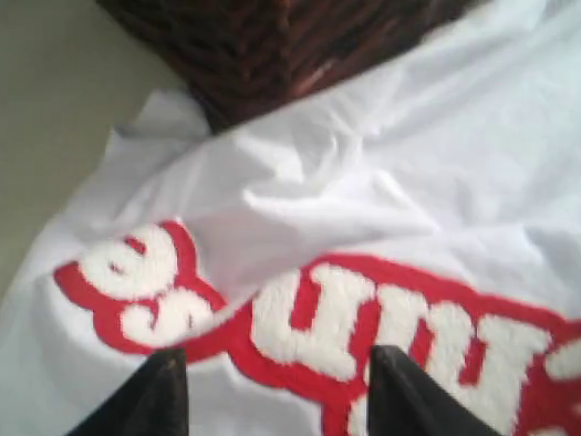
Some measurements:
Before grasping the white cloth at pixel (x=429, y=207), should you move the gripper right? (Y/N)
Y
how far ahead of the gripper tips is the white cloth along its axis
6.5 inches
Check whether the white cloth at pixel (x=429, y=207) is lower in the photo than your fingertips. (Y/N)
N
